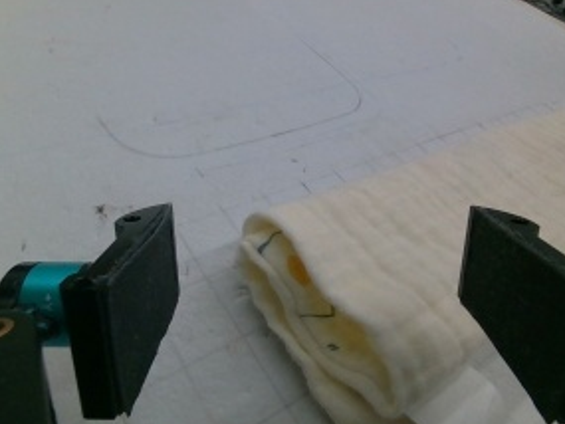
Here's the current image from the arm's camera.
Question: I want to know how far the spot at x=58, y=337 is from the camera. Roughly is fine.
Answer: 7cm.

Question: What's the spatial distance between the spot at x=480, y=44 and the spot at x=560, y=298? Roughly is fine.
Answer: 34cm.

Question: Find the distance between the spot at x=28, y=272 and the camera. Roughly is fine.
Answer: 8cm.

